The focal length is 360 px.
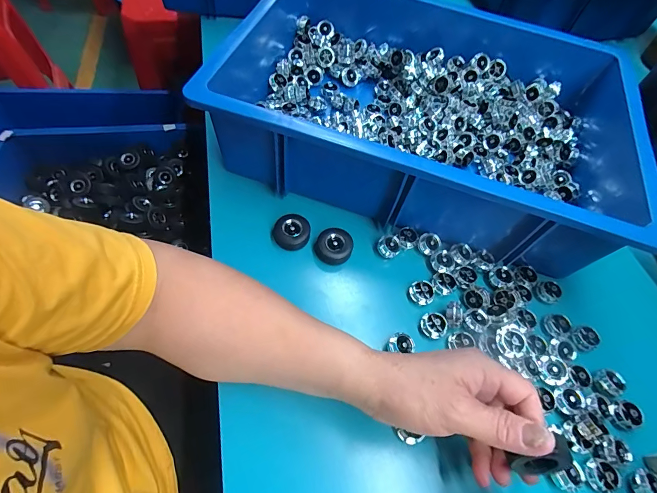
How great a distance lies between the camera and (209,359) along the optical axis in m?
0.285

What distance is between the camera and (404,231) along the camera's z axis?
40.1cm

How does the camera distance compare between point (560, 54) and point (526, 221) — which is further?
point (560, 54)

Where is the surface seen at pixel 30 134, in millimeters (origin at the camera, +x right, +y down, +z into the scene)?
(-553, -209, 676)

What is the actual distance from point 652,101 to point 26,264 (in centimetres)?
63.3

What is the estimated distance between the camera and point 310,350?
0.264 metres

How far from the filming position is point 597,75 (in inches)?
19.46

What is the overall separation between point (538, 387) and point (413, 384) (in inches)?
6.57

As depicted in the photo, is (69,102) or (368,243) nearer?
(368,243)

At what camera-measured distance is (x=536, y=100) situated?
503 mm

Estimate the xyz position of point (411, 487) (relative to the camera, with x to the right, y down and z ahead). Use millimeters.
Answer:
(65, 189, 285)

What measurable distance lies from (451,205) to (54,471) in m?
0.375

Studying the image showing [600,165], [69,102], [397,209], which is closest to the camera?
[397,209]

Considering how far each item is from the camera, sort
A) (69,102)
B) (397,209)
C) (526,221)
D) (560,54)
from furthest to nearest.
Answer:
(69,102) > (560,54) > (397,209) > (526,221)

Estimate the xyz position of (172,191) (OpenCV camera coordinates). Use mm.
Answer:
(-274, -97, 640)

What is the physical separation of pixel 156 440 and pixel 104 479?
0.100 metres

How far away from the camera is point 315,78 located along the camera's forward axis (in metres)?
0.515

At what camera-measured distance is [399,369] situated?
248 millimetres

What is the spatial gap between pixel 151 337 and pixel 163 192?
400mm

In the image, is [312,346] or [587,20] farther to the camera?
[587,20]

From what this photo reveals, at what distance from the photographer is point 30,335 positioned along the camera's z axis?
0.216m

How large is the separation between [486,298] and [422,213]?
0.358ft

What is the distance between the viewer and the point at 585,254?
0.368 m
